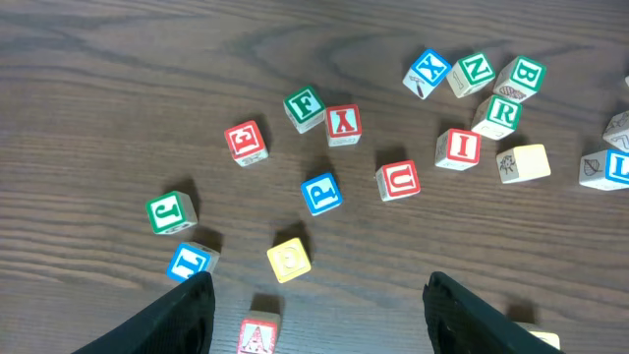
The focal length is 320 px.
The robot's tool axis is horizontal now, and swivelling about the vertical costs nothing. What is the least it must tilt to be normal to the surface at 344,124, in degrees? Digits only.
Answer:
90
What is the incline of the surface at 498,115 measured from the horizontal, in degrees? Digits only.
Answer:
2
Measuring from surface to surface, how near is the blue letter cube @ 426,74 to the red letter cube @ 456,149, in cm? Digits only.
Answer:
4.3
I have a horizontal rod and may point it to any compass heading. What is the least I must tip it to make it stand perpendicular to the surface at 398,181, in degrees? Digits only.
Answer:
89
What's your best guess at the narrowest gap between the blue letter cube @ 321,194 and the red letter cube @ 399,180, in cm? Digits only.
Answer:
3.9
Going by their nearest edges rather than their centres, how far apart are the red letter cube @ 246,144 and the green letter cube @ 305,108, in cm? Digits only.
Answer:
3.1
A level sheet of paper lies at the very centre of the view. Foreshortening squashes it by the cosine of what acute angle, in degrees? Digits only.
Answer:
10
